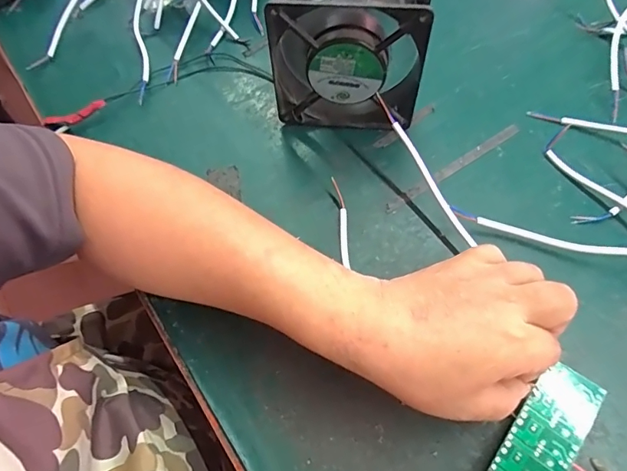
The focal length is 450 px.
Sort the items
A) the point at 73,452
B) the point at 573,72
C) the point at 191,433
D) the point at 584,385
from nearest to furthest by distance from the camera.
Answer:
the point at 73,452, the point at 584,385, the point at 191,433, the point at 573,72

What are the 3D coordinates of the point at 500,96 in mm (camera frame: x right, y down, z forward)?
(177, -132, 426)

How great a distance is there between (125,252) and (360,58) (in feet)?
0.734

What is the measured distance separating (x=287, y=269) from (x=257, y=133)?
7.82 inches

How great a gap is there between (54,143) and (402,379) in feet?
0.822

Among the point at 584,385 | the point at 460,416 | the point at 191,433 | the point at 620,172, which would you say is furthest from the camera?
the point at 620,172

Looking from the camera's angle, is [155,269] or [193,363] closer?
[155,269]

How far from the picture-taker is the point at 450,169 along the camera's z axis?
38.8cm

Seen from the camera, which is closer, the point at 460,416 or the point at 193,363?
the point at 460,416

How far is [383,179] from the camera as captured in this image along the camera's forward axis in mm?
385

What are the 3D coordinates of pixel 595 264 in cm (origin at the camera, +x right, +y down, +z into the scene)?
(21.4, 2.2, 34.0)

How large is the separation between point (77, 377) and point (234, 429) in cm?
10.3

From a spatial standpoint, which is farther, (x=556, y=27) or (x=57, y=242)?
(x=556, y=27)

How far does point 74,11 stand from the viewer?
489mm

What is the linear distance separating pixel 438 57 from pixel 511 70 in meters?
0.072

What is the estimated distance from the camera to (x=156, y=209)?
27.3cm

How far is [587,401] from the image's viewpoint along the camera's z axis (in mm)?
278

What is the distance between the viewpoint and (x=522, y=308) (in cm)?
24.7

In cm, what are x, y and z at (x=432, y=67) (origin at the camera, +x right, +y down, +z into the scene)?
(11.7, -16.6, 44.2)

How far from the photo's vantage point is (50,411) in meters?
0.224

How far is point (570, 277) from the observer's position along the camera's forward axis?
1.106 ft

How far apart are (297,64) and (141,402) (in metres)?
0.293

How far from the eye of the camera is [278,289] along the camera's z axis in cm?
25.4
